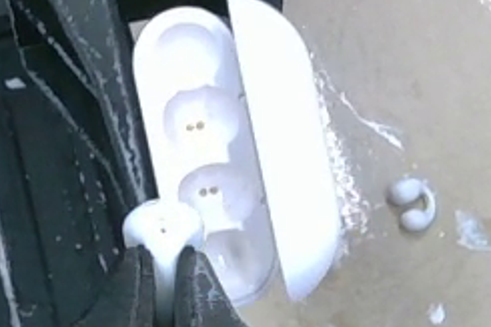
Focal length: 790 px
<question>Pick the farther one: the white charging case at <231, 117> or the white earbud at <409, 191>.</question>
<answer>The white earbud.</answer>
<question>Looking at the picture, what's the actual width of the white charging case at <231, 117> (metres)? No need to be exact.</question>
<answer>0.04 m.</answer>
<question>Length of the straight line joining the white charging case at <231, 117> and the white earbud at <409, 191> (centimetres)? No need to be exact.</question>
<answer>27 cm.</answer>
